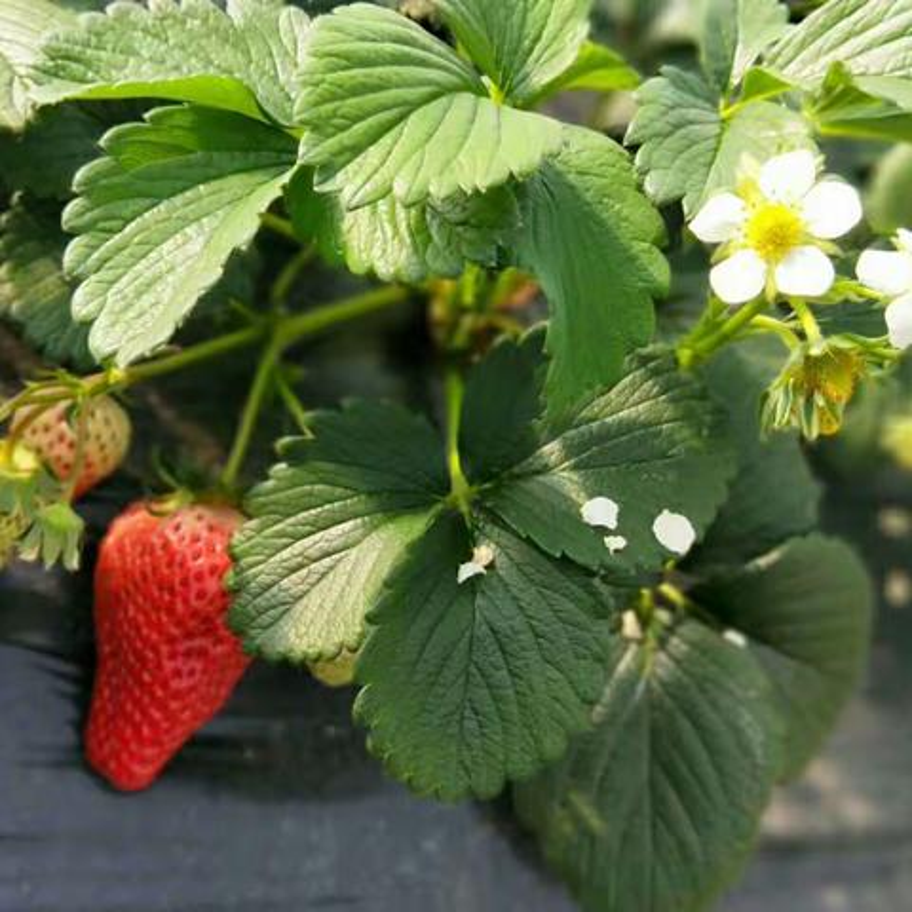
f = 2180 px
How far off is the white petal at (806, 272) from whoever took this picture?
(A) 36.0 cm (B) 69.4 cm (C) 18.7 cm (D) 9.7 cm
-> (A)
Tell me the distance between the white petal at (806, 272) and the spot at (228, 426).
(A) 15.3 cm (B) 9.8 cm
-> (A)
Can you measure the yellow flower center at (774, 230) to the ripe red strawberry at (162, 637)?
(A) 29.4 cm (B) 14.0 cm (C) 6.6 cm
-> (B)
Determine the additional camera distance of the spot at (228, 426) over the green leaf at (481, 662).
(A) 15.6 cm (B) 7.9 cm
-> (B)
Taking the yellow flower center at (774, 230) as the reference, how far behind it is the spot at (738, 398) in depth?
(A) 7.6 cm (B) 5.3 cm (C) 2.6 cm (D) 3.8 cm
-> (A)
